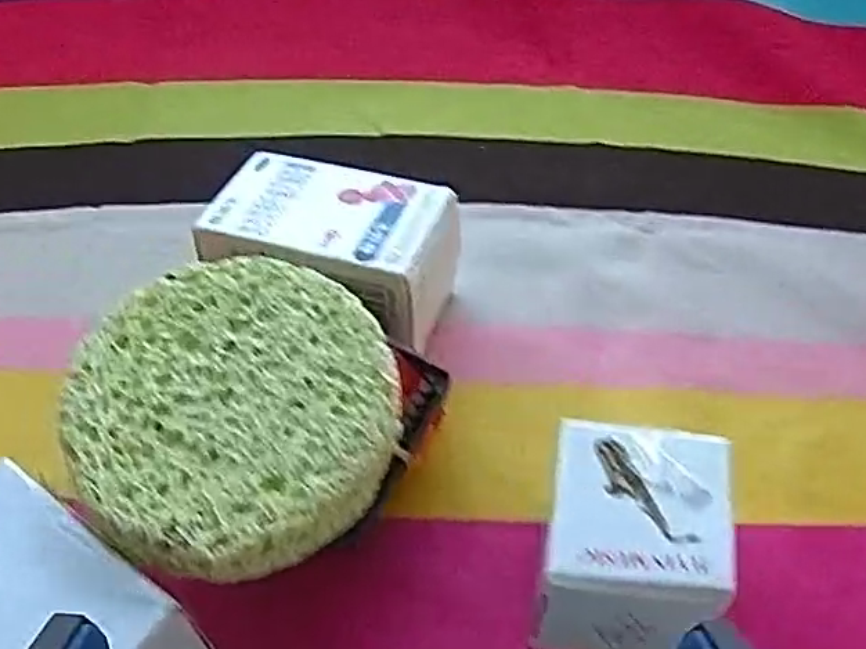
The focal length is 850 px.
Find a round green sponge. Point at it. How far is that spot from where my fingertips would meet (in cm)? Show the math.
Where the fingertips would meet: at (394, 628), depth ≈ 12.9 cm
Round green sponge: at (230, 421), depth ≈ 18.2 cm
Forward = object depth − fingertip depth = 18.2 − 12.9 = 5.3 cm
Right of the fingertips ≈ -3.5 cm
Down from the fingertips ≈ -3.1 cm
Total distance = √(forward² + right² + down²) = √(5.3² + (-3.5)² + (-3.1)²) = 7.1 cm
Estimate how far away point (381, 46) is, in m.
0.362
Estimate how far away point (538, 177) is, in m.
0.308
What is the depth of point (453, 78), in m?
0.352
